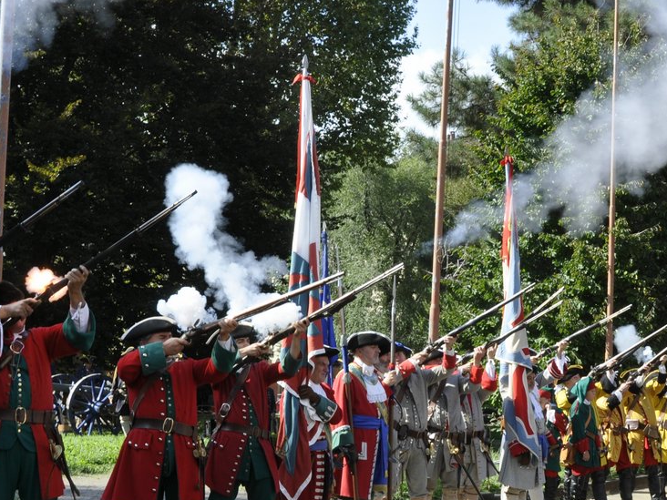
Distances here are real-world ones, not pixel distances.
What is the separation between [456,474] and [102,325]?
12213 mm

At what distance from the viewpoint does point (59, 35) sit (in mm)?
22975

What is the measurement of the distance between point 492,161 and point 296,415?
52.3 ft

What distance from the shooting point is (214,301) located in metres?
21.8

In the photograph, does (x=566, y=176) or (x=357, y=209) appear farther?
(x=357, y=209)

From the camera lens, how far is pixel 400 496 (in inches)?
629

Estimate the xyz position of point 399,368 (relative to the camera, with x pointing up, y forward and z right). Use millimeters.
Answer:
(-1129, 11311, 629)

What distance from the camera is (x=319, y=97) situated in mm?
30988

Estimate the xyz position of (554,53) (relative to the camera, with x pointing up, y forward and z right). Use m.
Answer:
(4.09, 24.66, 4.59)

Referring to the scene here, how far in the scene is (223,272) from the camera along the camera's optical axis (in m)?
11.8

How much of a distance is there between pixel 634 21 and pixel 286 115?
310 inches

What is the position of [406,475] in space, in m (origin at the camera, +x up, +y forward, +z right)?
(-2.24, 11.65, 0.72)

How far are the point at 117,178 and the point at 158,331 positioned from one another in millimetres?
14544

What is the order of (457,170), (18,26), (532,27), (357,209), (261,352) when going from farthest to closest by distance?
1. (357,209)
2. (457,170)
3. (532,27)
4. (18,26)
5. (261,352)

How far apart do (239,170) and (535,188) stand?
5.99 metres

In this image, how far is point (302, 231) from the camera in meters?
10.8

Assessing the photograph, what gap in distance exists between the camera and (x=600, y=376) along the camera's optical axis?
15.2 metres

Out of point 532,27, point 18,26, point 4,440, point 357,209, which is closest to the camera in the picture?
point 4,440

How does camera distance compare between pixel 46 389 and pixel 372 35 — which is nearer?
pixel 46 389

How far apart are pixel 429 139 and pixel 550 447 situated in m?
37.2

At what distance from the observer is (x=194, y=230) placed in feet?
39.2

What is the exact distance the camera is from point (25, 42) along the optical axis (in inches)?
866

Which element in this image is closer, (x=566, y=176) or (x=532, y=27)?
(x=566, y=176)
